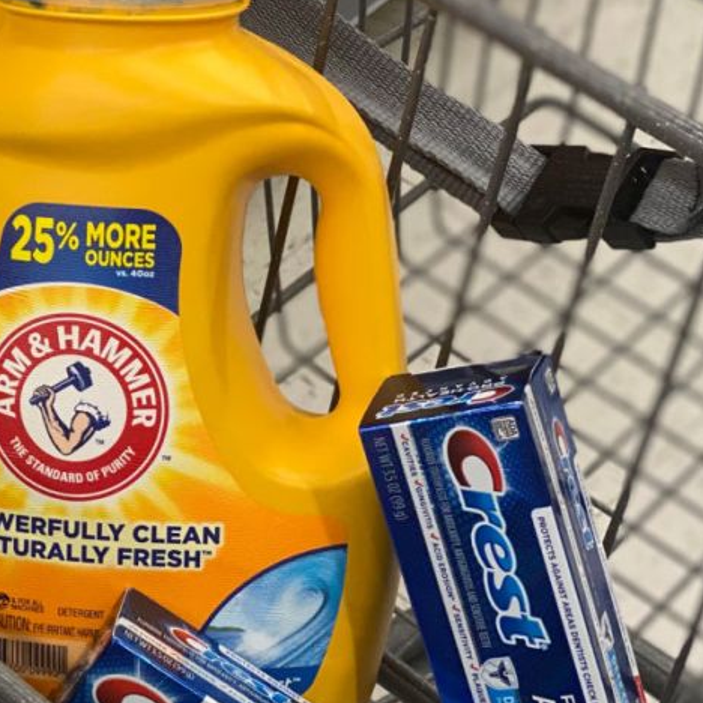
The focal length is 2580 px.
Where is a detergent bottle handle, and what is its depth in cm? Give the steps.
Position in the image: (347, 256)
Edges: (332, 86), (355, 440)
Size in pixels = sqrt((355 - 332)^2 + (440 - 86)^2) = 355 px
Physical size: about 11.5 cm
Distance = focal length * physical size / size in pixels = 2580 * 11.5 / 355 = 83.6 cm
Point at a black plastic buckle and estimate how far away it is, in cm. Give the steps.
Position in the image: (582, 197)
Edges: (491, 221), (676, 153)
Size in pixels = sqrt((676 - 491)^2 + (221 - 153)^2) = 197 px
Physical size: about 6.6 cm
Distance = focal length * physical size / size in pixels = 2580 * 6.6 / 197 = 86.4 cm
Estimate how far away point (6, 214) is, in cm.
82.6
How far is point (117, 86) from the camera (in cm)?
80.2
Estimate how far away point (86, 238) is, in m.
0.82
